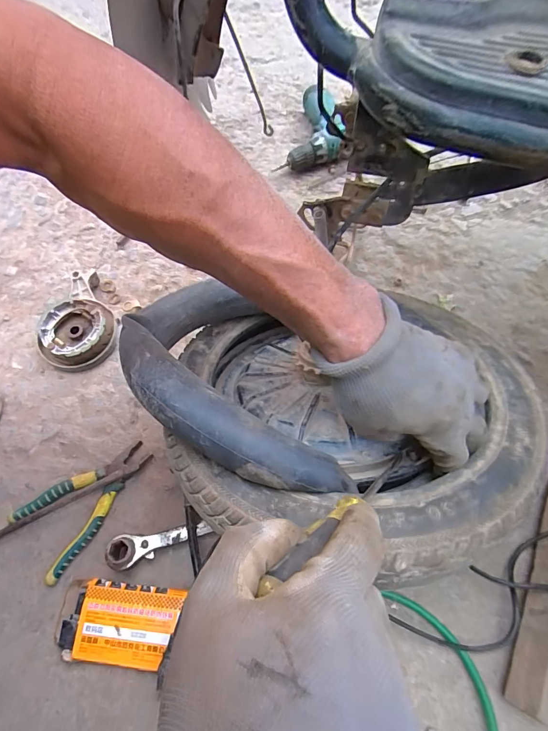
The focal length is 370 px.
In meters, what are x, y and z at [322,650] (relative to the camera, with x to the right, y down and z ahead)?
(0.017, 0.102, 0.125)

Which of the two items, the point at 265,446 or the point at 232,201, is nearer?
the point at 232,201

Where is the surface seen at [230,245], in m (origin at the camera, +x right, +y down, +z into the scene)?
(-0.028, -0.069, 0.223)

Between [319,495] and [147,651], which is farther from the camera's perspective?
[147,651]

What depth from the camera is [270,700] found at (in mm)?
116

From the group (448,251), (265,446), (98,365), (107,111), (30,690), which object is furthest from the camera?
(448,251)

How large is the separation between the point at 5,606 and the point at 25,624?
3.5 cm

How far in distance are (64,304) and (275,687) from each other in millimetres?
590

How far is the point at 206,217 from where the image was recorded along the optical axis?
0.21 meters

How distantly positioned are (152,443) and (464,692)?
446mm

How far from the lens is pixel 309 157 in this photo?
2.634 feet

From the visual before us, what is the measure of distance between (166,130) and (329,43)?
0.527ft

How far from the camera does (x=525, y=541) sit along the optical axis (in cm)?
44.9

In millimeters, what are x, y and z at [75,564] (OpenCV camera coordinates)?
(-247, 248, 408)

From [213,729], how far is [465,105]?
1.125 ft

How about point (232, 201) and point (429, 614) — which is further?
point (429, 614)

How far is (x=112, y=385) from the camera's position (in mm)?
532

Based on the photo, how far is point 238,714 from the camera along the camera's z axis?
11.5cm

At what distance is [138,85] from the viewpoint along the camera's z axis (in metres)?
0.20

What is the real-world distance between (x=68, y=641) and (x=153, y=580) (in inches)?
4.17

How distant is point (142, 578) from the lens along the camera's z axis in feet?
1.33

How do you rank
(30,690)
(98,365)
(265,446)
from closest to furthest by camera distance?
(265,446)
(30,690)
(98,365)

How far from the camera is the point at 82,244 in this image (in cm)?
68.6
